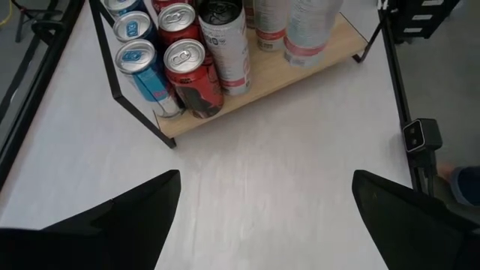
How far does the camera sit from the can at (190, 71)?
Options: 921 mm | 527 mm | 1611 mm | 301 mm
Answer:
301 mm
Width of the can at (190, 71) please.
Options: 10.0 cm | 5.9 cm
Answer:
5.9 cm
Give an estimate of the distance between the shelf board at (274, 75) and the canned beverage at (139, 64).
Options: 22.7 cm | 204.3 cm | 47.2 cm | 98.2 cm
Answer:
22.7 cm
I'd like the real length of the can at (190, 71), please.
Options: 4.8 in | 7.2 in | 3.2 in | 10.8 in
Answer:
4.8 in
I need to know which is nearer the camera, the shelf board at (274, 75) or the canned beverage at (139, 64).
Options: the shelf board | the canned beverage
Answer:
the canned beverage
